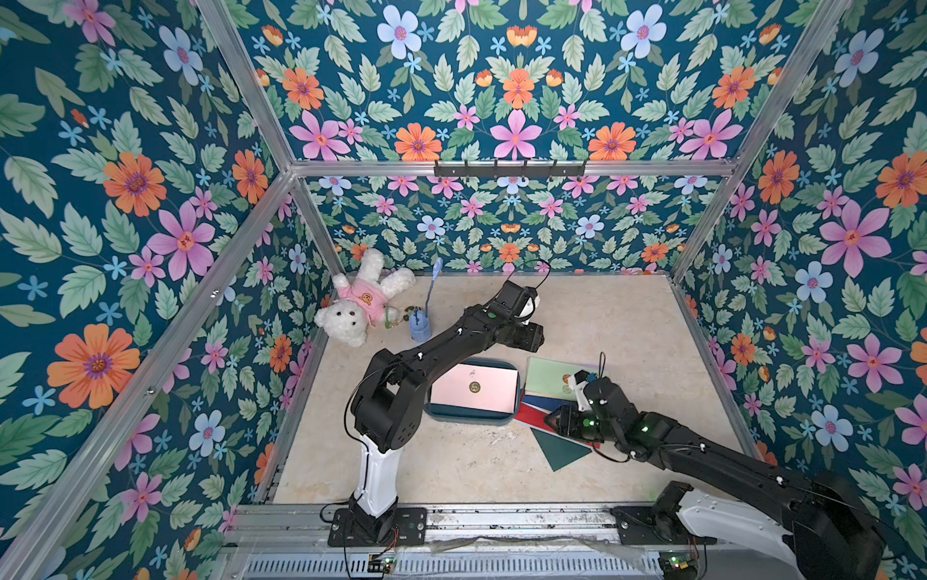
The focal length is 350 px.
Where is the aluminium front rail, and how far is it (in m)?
(263, 542), 0.771 m
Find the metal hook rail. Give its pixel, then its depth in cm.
(466, 171), 93.3 cm
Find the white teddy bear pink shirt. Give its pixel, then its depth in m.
(358, 304), 1.032 m
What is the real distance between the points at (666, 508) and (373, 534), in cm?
54.2
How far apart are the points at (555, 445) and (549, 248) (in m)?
0.626
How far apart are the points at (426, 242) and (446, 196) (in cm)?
18.9
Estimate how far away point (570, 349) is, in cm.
104.2
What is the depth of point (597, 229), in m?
1.126
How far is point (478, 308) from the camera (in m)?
0.693
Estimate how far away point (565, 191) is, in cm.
102.5
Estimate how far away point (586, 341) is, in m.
1.052
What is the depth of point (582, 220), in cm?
110.1
